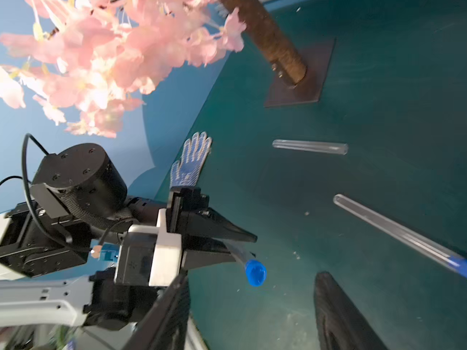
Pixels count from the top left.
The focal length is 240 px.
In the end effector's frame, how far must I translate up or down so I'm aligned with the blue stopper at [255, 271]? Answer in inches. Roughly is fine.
down by 3

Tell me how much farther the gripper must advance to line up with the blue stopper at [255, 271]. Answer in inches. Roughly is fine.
3

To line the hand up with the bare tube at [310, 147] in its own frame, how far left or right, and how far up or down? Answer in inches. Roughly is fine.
right by 4, down by 4

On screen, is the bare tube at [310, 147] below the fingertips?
no

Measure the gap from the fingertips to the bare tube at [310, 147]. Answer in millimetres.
358

